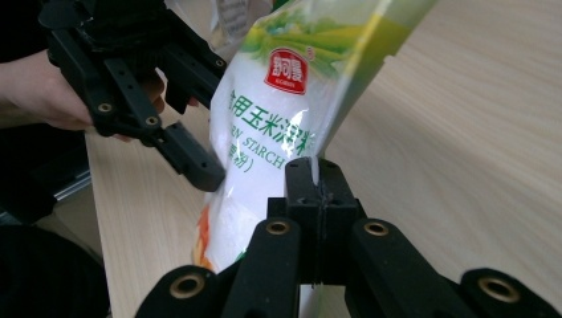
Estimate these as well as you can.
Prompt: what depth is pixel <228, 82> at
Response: 156 mm

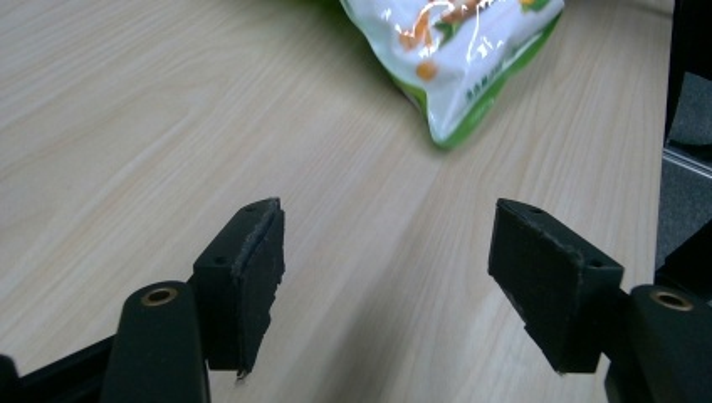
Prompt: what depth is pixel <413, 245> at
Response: 156 mm

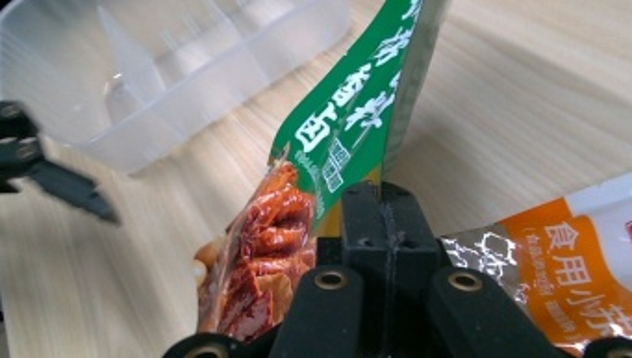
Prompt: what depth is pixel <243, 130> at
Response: 299 mm

